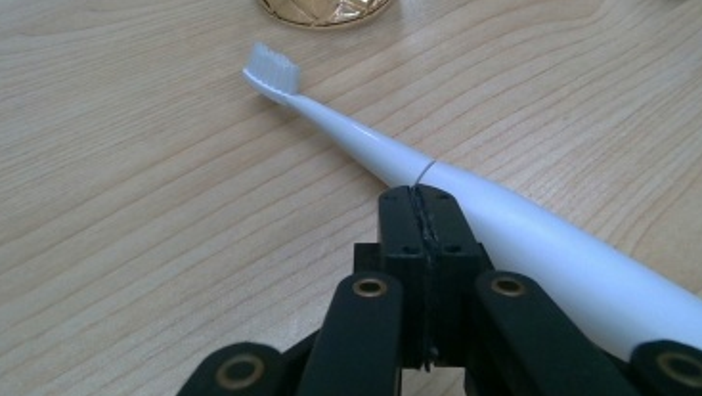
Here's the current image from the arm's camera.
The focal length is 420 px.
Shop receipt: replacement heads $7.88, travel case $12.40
Find the depth of the spot at [245, 60]. Answer in a sentence.
From the lens, the spot at [245, 60] is about 0.179 m away.
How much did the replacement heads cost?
The replacement heads cost $7.88.
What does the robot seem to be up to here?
Possibly reaching to pick something up
For this image, is the toothbrush at [498, 226] less than 0.04 m away from the camera? (Y/N)
N
what's the real distance the spot at [519, 289] to the spot at [429, 178]
Answer in a sentence.
The spot at [429, 178] lies at a distance from the spot at [519, 289] of about 0.047 m.
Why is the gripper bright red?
It isn't red; it's black
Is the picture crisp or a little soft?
A little soft and grainy
